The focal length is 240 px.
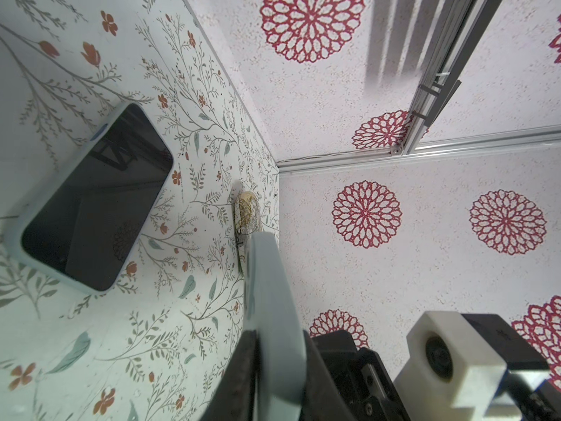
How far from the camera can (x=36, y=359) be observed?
13.9 cm

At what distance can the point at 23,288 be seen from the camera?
0.439ft

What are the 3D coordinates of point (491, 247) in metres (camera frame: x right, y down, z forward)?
(0.572, 0.095, 0.644)

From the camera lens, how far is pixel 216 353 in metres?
0.327

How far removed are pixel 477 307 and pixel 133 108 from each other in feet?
2.726

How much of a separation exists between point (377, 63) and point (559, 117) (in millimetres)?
546

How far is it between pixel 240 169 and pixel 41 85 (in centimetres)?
30.6

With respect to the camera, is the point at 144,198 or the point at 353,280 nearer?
the point at 144,198

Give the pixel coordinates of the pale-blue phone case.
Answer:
[267, 292]

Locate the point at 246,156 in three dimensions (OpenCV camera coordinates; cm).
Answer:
(-7.1, -10.2, 47.8)

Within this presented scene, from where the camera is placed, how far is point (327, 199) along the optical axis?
2.620 ft

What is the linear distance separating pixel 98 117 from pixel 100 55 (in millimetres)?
49

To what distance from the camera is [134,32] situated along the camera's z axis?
221 millimetres

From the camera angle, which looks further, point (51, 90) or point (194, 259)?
point (194, 259)

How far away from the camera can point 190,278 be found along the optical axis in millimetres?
282

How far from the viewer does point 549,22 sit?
397mm

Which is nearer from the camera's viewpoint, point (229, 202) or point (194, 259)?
point (194, 259)

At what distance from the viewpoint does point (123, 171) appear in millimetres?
192
